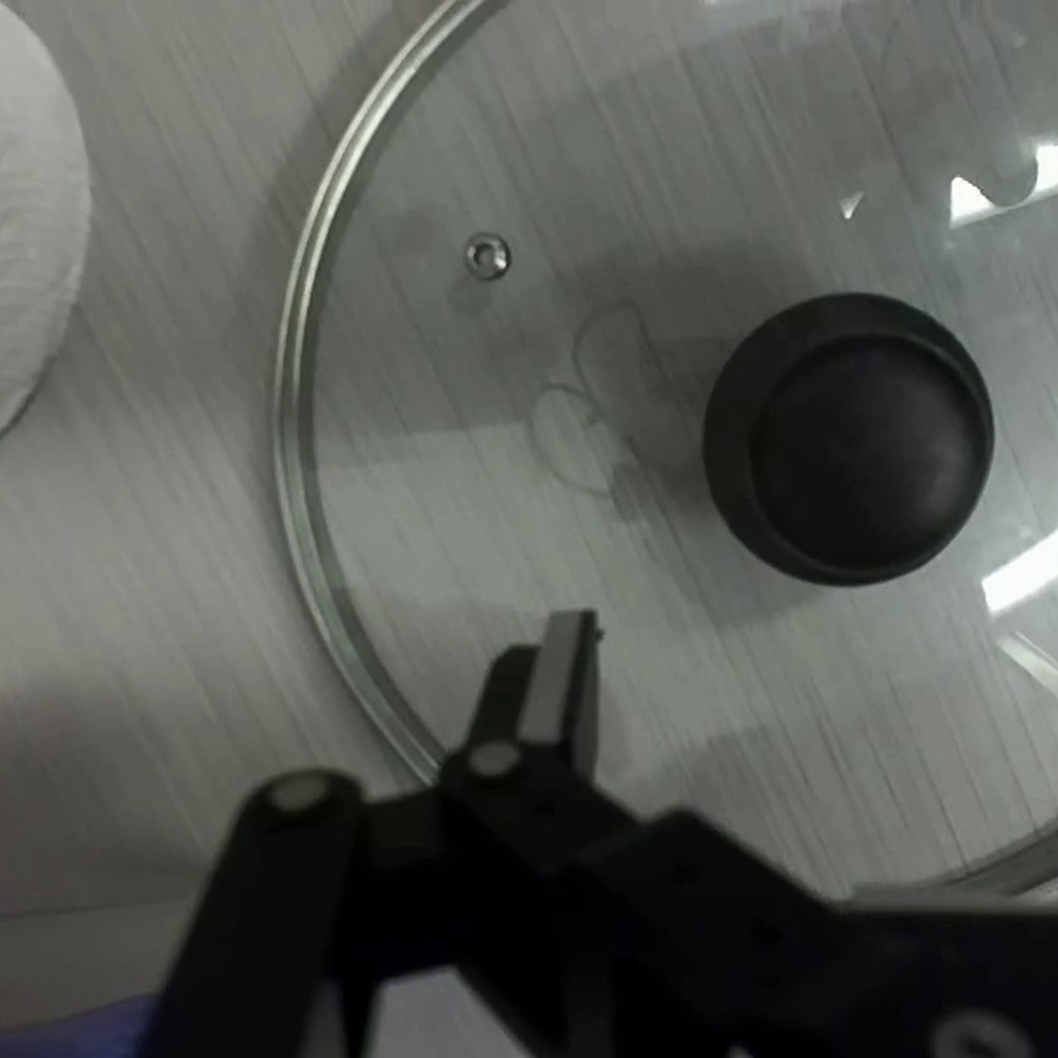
Splitting the photo down the middle, which half would be wrong to throw away if the lid is needed, left or right?
Answer:
right
If a marble started at the lid and rolled straight toward the left edge of the photo, would it cross the photo's centre line?
Answer:
yes
